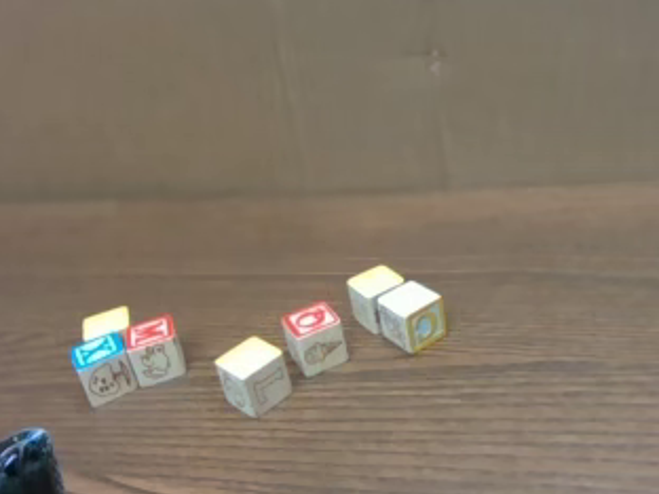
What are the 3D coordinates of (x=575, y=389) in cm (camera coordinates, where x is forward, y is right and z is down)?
(36.8, 13.5, 7.8)

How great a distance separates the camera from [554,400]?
14.37 inches

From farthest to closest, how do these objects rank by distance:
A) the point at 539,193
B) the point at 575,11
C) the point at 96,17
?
the point at 96,17 → the point at 539,193 → the point at 575,11

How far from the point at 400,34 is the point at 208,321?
297mm

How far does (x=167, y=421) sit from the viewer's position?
42.2 centimetres

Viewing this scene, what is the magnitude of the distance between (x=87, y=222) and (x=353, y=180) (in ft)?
0.96

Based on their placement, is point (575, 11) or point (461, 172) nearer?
point (575, 11)

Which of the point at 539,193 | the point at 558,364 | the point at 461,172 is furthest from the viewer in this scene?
the point at 461,172

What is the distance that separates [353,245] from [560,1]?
0.863 ft

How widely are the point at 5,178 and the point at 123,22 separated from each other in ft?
0.98

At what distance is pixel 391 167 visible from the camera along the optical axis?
2.163 feet

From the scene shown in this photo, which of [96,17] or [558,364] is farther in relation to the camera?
[96,17]

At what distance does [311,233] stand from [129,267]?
0.17 meters

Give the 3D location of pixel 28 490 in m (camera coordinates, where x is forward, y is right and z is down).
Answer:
(0.092, -0.038, 0.031)

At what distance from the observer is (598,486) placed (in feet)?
1.01

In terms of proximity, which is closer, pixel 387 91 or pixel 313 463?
pixel 313 463

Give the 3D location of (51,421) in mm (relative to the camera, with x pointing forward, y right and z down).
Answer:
(448, -172, 108)

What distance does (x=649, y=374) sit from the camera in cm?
36.5

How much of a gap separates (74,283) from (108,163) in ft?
0.72

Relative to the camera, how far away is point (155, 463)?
15.43 inches

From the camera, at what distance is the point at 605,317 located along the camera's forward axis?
416 mm

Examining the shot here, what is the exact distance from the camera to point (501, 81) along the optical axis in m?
0.58

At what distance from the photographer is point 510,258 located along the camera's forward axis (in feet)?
1.66
